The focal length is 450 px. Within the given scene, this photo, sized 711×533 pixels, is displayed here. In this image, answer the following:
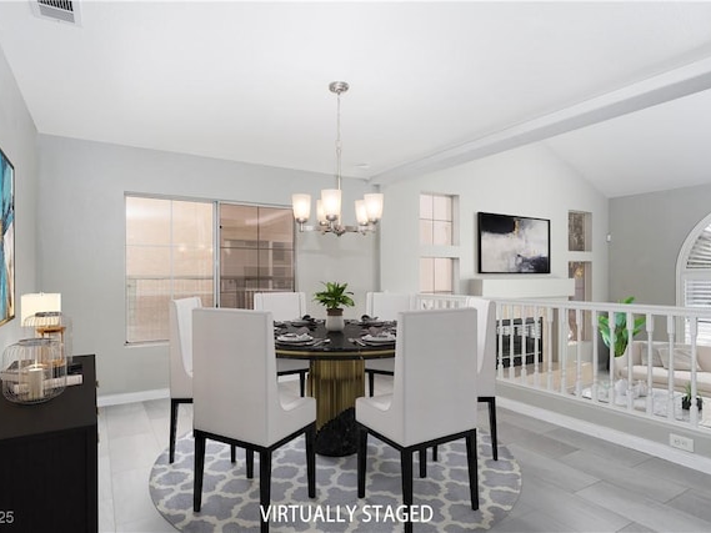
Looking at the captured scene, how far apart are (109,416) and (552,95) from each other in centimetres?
429

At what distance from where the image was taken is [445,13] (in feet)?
7.12

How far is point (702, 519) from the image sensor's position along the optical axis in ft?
7.28

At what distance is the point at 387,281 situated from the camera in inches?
221

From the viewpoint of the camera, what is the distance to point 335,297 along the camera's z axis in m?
3.07

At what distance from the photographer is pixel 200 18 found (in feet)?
7.10

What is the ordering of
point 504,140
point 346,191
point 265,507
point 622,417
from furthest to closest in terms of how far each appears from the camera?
point 346,191 > point 504,140 > point 622,417 > point 265,507

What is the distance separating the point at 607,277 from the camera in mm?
8018

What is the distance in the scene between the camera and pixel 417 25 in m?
2.27

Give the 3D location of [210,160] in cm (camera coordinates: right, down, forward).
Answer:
(-151, -110, 460)

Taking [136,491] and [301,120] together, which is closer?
[136,491]

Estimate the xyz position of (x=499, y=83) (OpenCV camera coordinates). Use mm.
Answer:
(931, -1192, 2929)

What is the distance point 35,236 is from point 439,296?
3758 mm

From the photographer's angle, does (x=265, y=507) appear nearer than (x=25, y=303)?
Yes

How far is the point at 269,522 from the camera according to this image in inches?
83.0

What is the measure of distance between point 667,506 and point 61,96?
14.5 feet

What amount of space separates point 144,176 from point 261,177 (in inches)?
47.3

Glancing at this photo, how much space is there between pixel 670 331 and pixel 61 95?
4337mm

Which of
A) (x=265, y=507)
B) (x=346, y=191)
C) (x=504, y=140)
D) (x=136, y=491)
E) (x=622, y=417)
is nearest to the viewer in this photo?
(x=265, y=507)

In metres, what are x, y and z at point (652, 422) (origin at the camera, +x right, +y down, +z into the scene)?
(1.95, 1.03, 2.99)

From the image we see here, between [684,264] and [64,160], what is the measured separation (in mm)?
8148

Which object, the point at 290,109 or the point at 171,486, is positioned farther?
the point at 290,109

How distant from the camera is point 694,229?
6.81 meters
